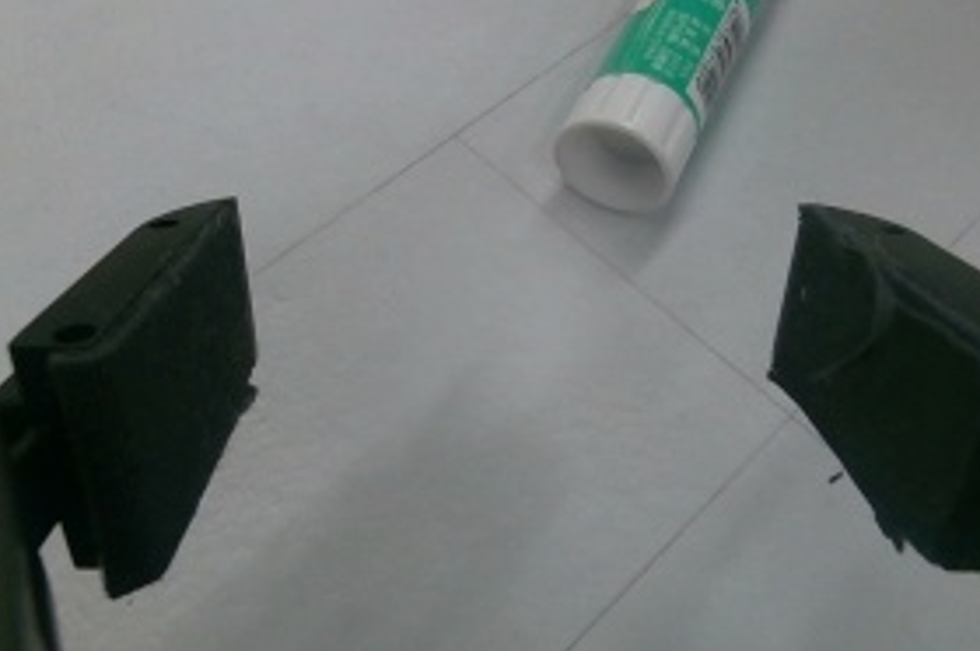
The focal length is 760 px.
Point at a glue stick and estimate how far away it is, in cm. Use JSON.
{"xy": [628, 138], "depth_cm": 14.2}
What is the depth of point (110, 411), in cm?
7.2
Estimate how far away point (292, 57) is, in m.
0.186
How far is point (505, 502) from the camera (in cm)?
13.2
